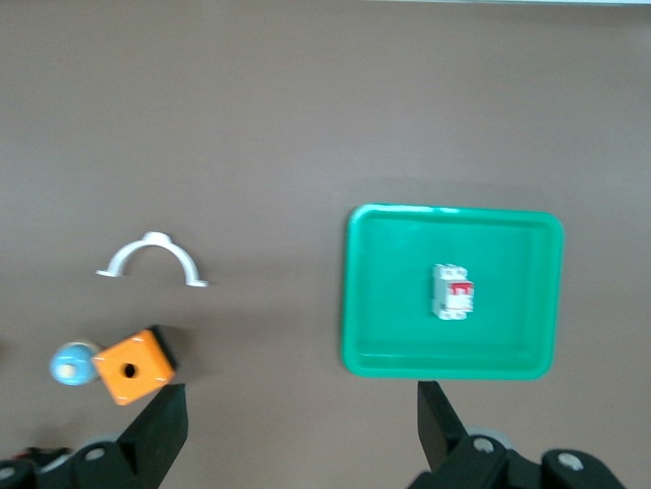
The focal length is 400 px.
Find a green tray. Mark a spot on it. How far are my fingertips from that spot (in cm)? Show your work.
Where the fingertips would meet: pixel (302, 389), depth ≈ 16.4 cm
Green tray: pixel (387, 306), depth ≈ 62.0 cm
Ahead = object depth − fingertip depth = 62.0 − 16.4 = 45.6 cm
Right of the fingertips ≈ 10.4 cm
Down from the fingertips ≈ 3.4 cm
Distance = √(ahead² + right² + down²) = √(45.6² + 10.4² + 3.4²) = 46.9 cm
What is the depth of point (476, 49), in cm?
59.8
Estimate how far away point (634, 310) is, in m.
0.64
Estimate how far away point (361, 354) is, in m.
0.62
